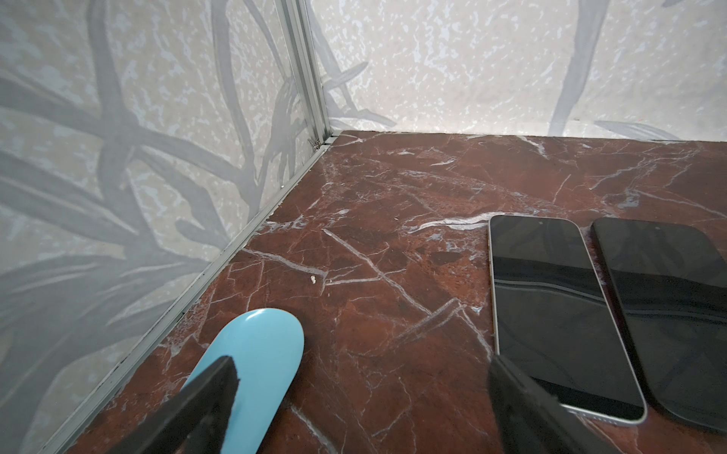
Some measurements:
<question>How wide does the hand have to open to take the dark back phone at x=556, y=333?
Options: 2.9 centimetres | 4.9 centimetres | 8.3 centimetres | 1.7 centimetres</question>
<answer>8.3 centimetres</answer>
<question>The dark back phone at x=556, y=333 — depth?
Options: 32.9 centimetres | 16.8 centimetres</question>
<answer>16.8 centimetres</answer>
